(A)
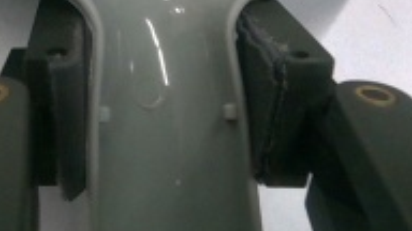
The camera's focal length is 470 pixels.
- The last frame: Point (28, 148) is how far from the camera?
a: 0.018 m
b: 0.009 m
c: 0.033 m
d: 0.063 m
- d
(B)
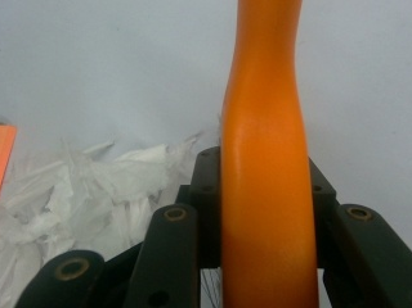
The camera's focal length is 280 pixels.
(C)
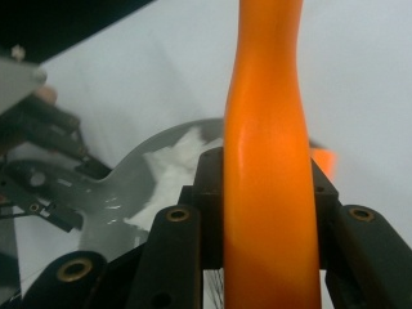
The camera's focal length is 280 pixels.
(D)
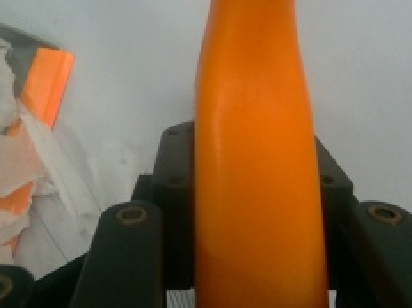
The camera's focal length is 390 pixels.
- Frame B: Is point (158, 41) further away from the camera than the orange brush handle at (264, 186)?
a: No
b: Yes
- b
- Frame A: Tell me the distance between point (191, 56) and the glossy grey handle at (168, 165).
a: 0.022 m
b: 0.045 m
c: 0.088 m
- a
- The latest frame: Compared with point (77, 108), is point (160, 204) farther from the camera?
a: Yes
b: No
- b
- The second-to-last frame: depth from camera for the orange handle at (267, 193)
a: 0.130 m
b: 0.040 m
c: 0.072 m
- c
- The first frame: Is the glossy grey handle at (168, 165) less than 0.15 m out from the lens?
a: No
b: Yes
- b
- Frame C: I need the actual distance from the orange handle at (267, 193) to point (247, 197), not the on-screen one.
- 0.005 m
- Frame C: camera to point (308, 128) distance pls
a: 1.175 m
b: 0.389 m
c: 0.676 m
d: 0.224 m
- d
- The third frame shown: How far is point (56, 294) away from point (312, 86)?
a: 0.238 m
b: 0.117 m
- a
